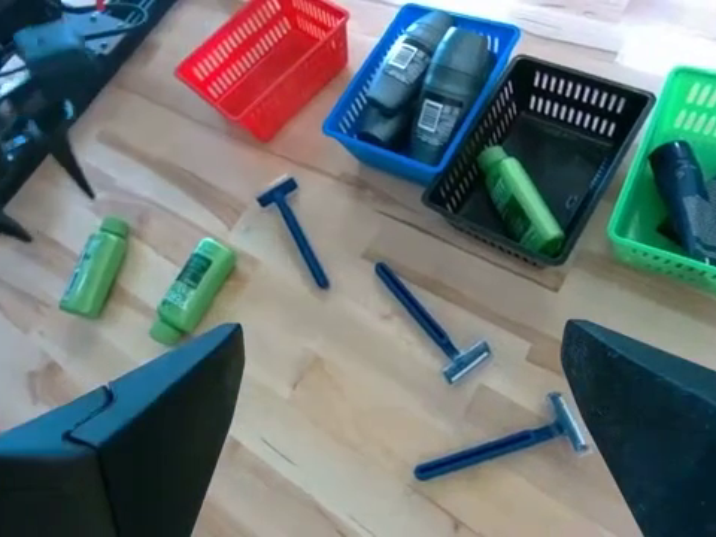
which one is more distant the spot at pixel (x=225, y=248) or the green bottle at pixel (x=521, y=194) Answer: spot at pixel (x=225, y=248)
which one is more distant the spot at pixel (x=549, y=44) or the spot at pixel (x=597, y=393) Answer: spot at pixel (x=549, y=44)
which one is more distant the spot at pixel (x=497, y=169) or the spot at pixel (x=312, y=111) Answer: spot at pixel (x=312, y=111)
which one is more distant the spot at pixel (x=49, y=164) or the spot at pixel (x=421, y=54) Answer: spot at pixel (x=49, y=164)
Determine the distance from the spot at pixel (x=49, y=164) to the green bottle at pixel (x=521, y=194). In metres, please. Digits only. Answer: 0.522
